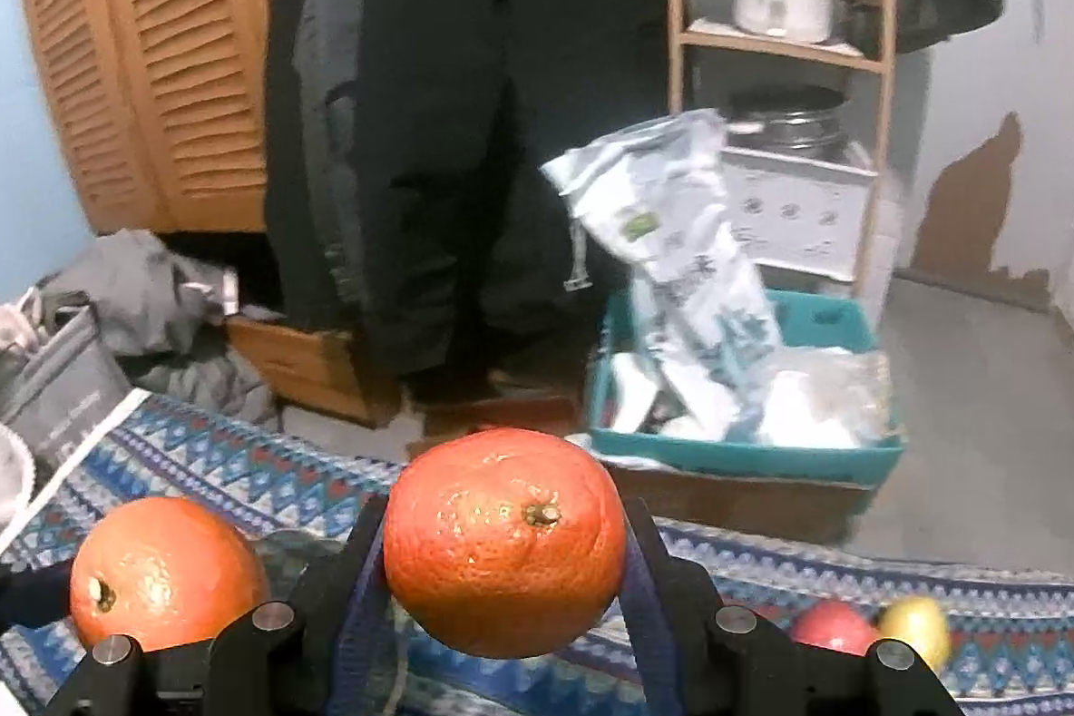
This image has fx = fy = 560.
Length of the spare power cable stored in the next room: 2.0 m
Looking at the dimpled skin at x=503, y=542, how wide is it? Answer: about 0.043 m
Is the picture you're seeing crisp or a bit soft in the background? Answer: A bit soft and grainy
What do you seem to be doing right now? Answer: Gripping or picking up a fruit
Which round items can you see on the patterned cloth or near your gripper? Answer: Two orange citrus fruits, a red ball-like item, a yellow one
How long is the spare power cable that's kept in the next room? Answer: The spare power cable is 2.0 m long.
